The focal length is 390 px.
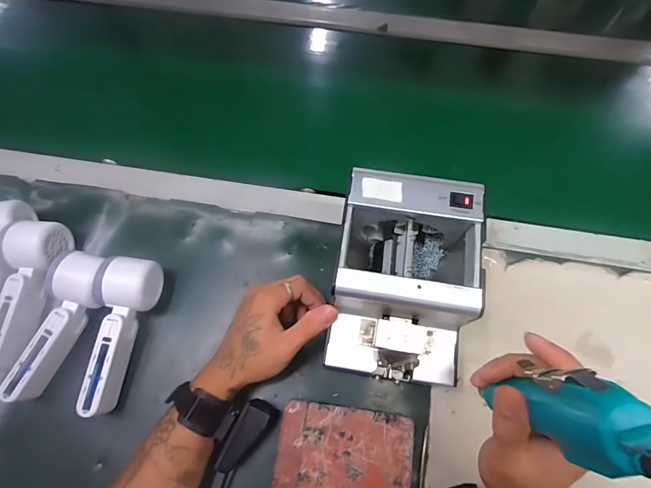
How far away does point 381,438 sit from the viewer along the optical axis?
14.91 inches

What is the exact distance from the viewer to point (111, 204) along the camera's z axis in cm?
51.5

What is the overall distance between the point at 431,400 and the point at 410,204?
0.732ft

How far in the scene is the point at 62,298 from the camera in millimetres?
426

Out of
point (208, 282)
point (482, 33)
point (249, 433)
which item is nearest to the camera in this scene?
point (249, 433)

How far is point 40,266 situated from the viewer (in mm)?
431

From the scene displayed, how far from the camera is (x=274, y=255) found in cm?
48.4

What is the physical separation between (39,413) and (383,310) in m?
0.386

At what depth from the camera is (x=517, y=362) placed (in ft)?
0.939

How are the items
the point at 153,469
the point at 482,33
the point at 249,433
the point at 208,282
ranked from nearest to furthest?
the point at 153,469
the point at 249,433
the point at 208,282
the point at 482,33

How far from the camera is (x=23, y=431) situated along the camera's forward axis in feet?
1.351

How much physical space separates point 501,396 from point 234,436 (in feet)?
0.841

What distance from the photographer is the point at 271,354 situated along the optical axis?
37.2 centimetres

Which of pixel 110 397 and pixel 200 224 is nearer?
pixel 110 397

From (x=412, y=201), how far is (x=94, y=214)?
41.2cm

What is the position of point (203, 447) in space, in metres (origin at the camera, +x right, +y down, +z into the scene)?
(-0.117, 0.196, 0.374)

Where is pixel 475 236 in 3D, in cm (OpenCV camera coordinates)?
(13.3, -0.7, 34.4)

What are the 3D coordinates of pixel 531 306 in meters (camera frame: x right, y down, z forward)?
(0.246, 0.074, 0.464)

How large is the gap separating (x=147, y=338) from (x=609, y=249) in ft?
1.868

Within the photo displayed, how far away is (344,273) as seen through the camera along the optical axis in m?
0.329

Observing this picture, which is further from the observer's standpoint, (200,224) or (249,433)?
(200,224)

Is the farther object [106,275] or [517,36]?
[517,36]

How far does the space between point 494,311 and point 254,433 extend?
1.007ft
